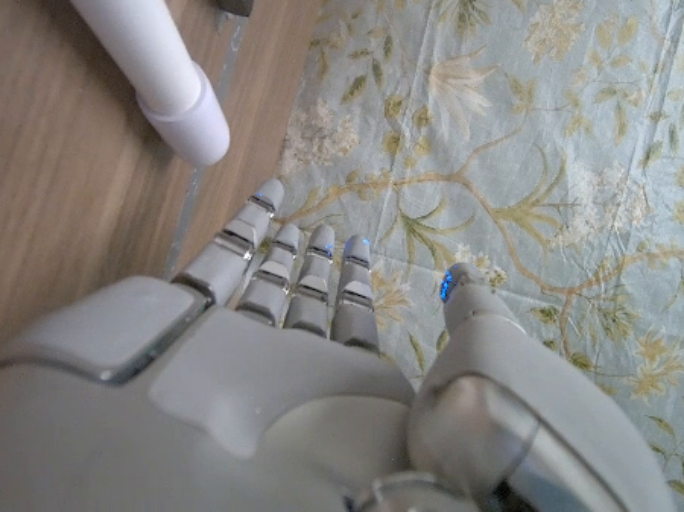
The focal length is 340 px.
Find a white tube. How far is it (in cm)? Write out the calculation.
Location: (169, 78)
Edge pixels: (121, 70), (178, 31)
Span in pixels = √((178 - 121)² + (70 - 31)²) = 69 px
True span ≈ 2.6 cm
Depth = focal length × true span / span in pixels = 340 × 2.6 / 69 = 12.8 cm
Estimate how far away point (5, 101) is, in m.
0.107
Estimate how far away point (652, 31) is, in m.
0.476
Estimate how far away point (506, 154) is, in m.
0.487
